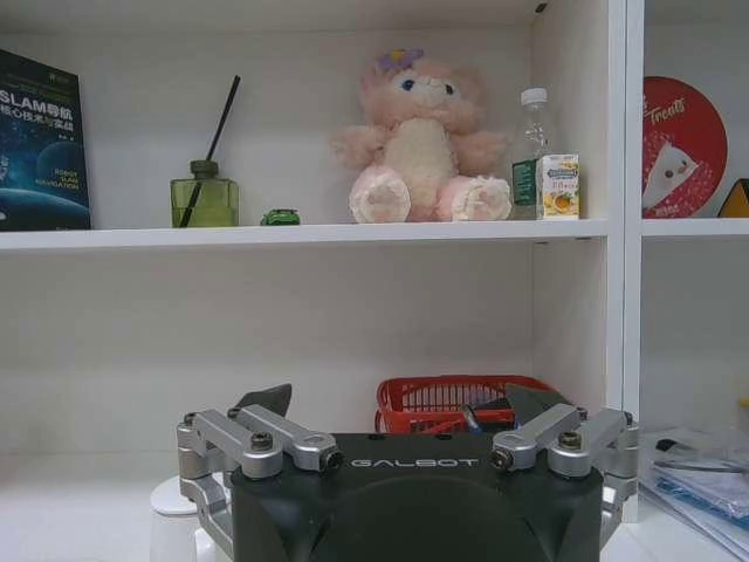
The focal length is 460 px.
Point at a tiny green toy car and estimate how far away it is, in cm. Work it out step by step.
Location: (279, 216)
Edges: (262, 217), (300, 217)
Apparent size = 300 - 262 = 38 px
Physical size: about 4.3 cm
Depth = focal length * physical size / apparent size = 460 * 4.3 / 38 = 52.1 cm
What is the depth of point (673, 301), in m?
0.743
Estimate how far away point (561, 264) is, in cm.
62.5
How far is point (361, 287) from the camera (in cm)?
73.4
